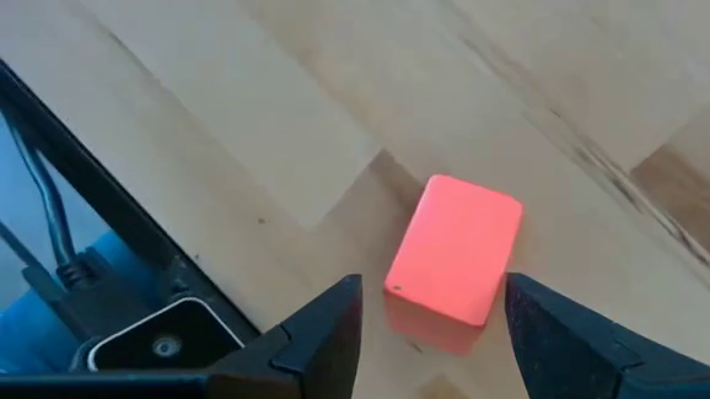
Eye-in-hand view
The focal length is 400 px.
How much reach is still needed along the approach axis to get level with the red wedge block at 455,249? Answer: 6 mm
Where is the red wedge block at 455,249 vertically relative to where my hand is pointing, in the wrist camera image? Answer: 9 mm up
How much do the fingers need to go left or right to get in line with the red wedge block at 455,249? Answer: 4 mm to the right
